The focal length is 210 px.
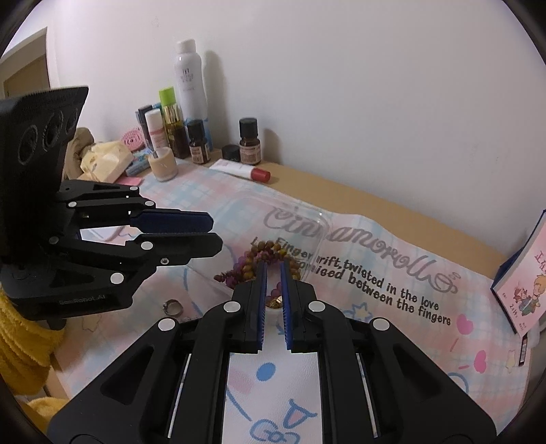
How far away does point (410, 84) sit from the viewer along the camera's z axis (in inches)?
7.49

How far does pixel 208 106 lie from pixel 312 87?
22.1cm

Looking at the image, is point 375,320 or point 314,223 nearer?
point 375,320

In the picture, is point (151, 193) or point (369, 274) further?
point (151, 193)

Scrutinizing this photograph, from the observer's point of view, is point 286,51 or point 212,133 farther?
point 212,133

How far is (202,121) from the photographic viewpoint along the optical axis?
33.3 cm

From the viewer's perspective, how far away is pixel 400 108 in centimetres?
21.9

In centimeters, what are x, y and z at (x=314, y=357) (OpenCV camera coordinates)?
(3.6, 11.8, 14.5)

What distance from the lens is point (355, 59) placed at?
0.683 feet

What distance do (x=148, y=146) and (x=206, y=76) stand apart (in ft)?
0.67

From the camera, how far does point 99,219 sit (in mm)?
113

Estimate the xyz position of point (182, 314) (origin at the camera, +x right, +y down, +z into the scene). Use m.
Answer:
(-0.087, 0.096, 0.176)

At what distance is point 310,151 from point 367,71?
168mm

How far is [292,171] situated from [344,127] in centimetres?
11.7

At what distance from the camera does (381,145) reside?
0.882 feet

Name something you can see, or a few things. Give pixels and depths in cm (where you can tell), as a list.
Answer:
- brown bead bracelet (264, 247)
- clear plastic tray (308, 218)
- plaid mat (375, 273): 20.2 cm
- purple bead bracelet (235, 277)
- silver ring (172, 307)
- tube (241, 168): 32.9 cm

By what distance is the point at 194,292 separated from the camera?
0.637ft

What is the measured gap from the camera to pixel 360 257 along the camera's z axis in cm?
20.9
